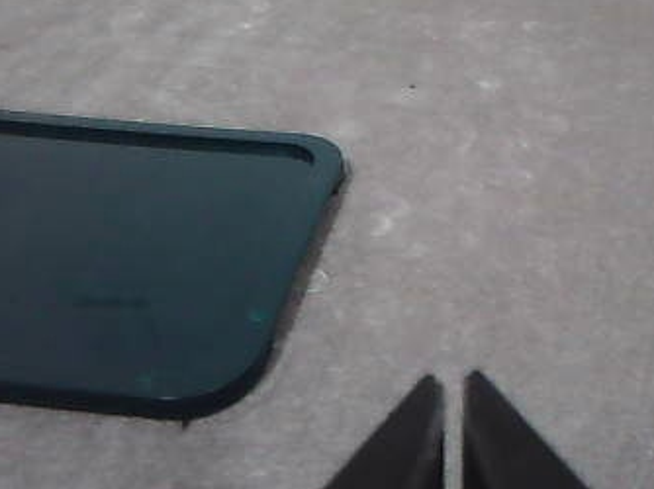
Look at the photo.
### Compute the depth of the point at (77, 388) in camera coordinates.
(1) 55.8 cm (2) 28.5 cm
2

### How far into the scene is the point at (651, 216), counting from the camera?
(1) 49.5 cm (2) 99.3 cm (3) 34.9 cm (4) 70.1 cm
3

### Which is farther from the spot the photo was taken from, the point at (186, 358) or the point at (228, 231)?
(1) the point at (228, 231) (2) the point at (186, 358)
1

